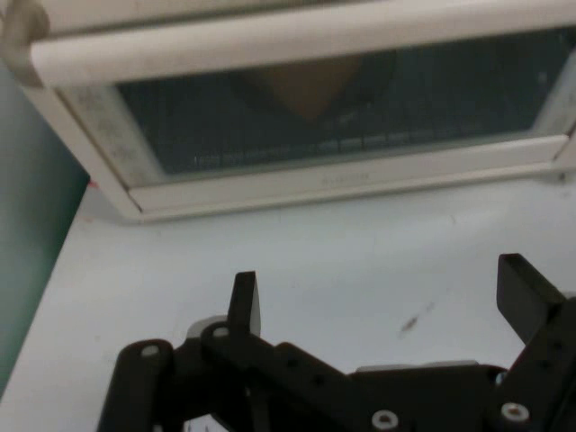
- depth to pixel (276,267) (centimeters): 53.1
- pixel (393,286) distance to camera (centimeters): 51.1
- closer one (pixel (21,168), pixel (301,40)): pixel (301,40)
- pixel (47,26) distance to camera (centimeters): 30.5
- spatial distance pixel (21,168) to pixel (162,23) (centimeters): 30.6
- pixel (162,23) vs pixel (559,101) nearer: pixel (162,23)
